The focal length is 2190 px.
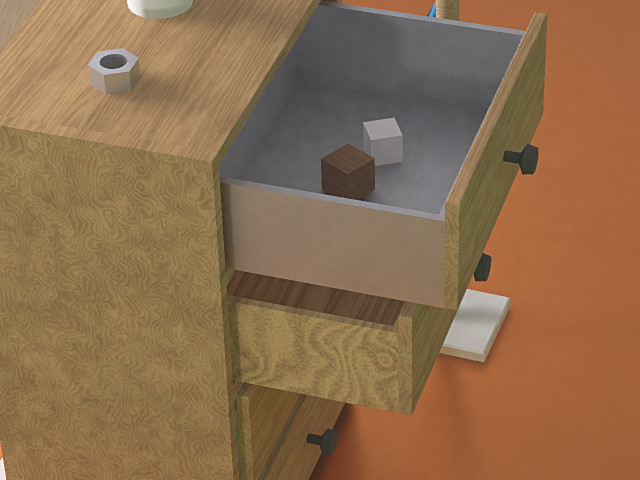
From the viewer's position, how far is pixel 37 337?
2002 mm

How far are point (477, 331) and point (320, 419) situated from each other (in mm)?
264

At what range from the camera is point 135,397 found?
200.8 cm

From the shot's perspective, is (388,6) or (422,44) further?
(388,6)

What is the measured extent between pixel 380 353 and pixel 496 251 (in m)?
0.686

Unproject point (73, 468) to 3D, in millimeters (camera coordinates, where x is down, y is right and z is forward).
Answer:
(218, -236, 2093)

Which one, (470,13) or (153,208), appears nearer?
(153,208)

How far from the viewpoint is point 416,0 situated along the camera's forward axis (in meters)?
3.028

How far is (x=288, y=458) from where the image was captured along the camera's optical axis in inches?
85.12

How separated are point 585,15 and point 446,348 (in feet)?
2.434

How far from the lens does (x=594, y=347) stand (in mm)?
2432

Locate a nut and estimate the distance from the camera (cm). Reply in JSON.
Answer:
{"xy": [114, 71], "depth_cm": 188.8}

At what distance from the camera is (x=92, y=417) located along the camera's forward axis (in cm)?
204.2

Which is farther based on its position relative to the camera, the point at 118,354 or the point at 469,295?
the point at 469,295

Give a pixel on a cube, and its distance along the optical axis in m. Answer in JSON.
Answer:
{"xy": [348, 173], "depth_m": 1.953}

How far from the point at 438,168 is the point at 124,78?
1.026ft

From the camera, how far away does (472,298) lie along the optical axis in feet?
8.144

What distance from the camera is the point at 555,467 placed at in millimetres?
2281

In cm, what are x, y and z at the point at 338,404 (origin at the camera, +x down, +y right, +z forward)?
(17.4, 2.0, 231.9)
